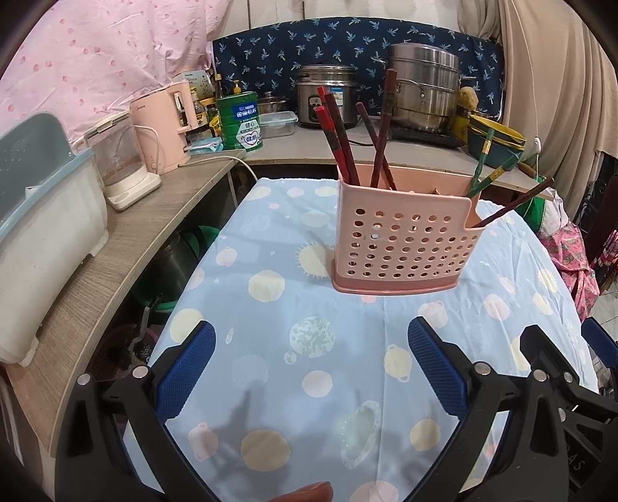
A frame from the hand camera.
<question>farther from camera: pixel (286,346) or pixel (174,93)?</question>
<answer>pixel (174,93)</answer>
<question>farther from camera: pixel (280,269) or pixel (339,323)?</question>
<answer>pixel (280,269)</answer>
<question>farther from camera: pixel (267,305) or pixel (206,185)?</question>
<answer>pixel (206,185)</answer>
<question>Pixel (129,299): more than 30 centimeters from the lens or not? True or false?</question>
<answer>true</answer>
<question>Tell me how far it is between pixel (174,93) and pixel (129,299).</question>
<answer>57.7 centimeters</answer>
